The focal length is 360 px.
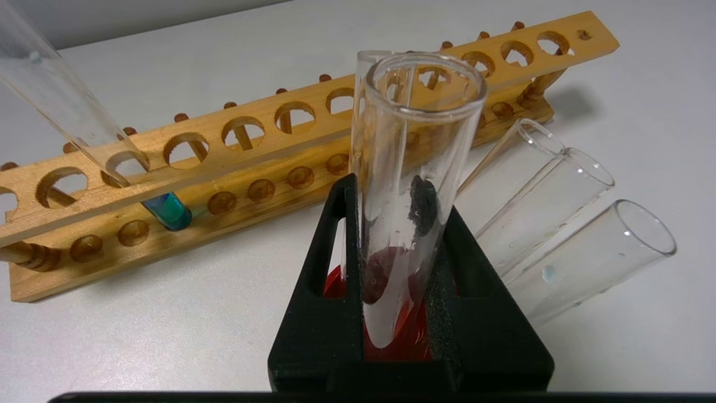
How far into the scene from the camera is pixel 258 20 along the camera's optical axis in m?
0.348

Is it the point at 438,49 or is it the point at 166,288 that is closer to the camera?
the point at 166,288

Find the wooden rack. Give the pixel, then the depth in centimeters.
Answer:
(291, 139), 19.1 centimeters

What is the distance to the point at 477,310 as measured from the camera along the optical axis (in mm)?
76

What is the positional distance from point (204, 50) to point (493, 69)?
253mm

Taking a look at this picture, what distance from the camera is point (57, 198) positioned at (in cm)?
18.0

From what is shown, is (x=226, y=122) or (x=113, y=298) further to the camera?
(x=113, y=298)

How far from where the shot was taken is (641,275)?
0.266 m

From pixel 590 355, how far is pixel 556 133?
0.591ft

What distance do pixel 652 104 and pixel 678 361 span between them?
227mm

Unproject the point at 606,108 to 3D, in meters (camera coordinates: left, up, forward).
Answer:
(-0.233, 0.083, 0.330)

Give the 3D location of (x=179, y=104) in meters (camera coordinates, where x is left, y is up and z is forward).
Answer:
(0.147, 0.079, 0.302)

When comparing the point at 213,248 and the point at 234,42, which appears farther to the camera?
the point at 234,42

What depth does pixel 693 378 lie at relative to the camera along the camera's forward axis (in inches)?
9.40

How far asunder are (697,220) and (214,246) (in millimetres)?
378

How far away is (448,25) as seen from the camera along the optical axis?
362 millimetres

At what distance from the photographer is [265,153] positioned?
187 millimetres

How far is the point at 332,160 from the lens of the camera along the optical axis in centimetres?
27.6
